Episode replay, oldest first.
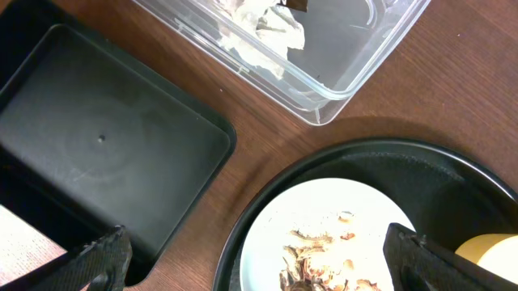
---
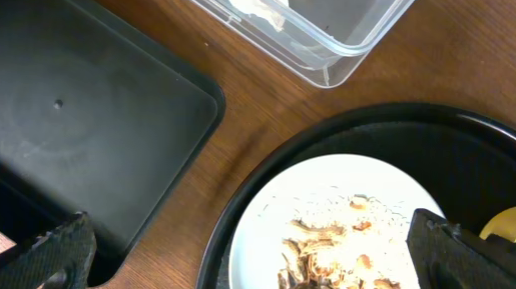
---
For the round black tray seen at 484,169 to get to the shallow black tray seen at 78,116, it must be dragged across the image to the left.
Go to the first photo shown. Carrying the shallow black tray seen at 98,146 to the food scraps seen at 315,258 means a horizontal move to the right in the frame.
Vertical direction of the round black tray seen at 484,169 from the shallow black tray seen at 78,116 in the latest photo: down
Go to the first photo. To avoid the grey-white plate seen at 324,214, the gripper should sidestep left.
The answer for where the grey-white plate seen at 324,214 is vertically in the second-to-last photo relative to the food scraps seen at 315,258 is up.
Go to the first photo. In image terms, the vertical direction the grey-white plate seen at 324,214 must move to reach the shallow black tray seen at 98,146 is up.
